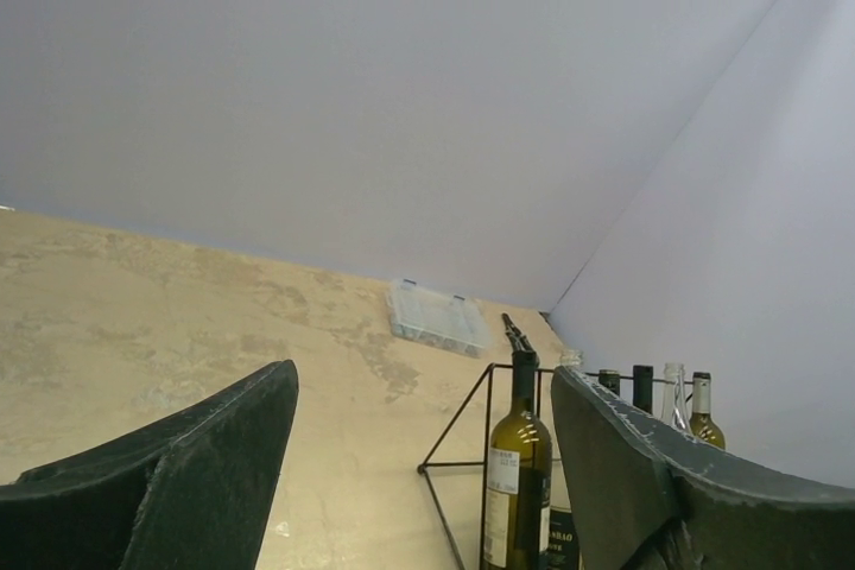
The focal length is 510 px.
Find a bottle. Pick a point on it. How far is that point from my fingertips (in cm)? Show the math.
Where the fingertips would meet: at (424, 372), depth ≈ 14.8 cm
Bottle: at (518, 475), depth ≈ 57.3 cm
Ahead = object depth − fingertip depth = 57.3 − 14.8 = 42.5 cm
Right of the fingertips ≈ 8.4 cm
Down from the fingertips ≈ 18.6 cm
Total distance = √(ahead² + right² + down²) = √(42.5² + 8.4² + 18.6²) = 47.1 cm
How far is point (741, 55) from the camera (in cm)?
108.1
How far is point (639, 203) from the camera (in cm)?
122.9
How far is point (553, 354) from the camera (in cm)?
119.6
